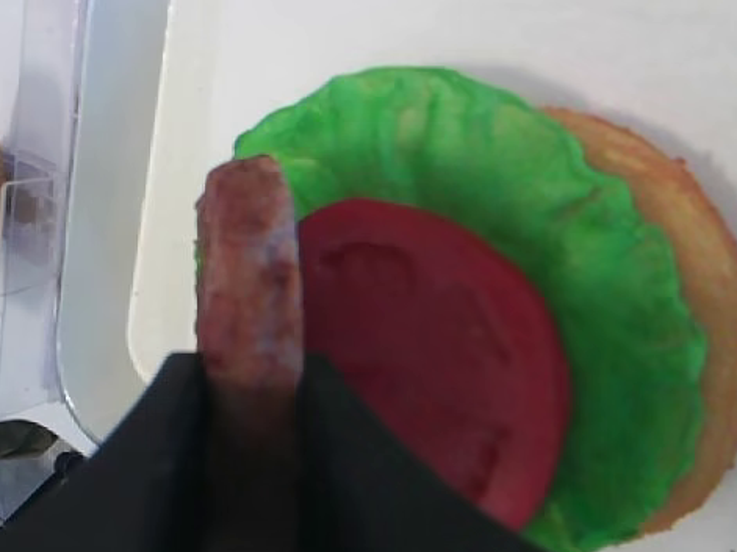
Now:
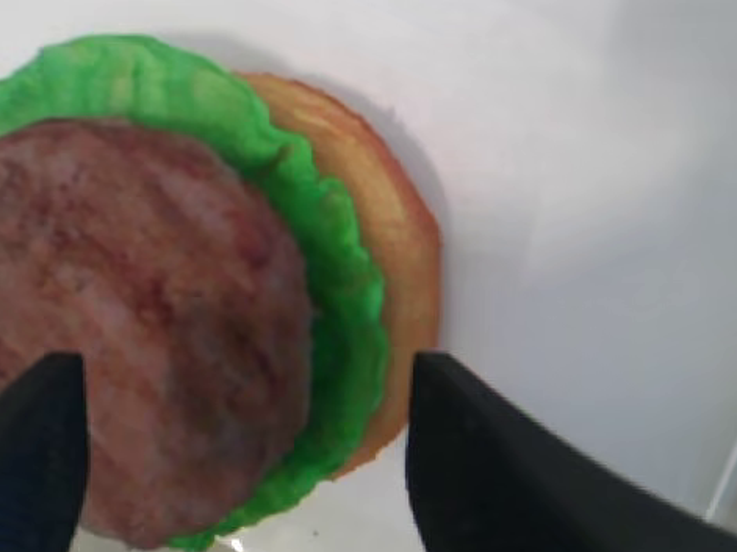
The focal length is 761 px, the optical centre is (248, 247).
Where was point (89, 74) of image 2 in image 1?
[379, 106]
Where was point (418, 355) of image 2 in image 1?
on the gripper
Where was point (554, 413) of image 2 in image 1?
out of view
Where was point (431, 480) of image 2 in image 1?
on the gripper
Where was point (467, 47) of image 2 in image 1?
out of view
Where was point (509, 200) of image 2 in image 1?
out of view
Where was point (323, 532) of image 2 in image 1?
out of view
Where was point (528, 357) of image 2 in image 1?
out of view
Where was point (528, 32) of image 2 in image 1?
out of view
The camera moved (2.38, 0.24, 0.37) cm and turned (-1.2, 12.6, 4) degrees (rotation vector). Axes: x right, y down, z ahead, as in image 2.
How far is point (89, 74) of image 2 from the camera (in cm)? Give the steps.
In image 1: (379, 106)
Lens distortion: small
Without the rotation = (379, 106) rotated by (1.2, -12.6, -4) degrees = (200, 88)
Shift in x = 200 - 89 = 111 px
Pixels from centre = 200 - 248 = -48 px
Depth = (focal length * move right - pixels from centre * move ahead) / shift = (761 * 2.38 - (-48) * 0.37) / 111 = (1811.18 - (-17.76)) / 111 = 1828.94 / 111 = 16.5 cm
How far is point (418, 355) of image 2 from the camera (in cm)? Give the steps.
In image 1: it moves with the camera, so can't triangulate
Depth by eye ~ 11.9 cm
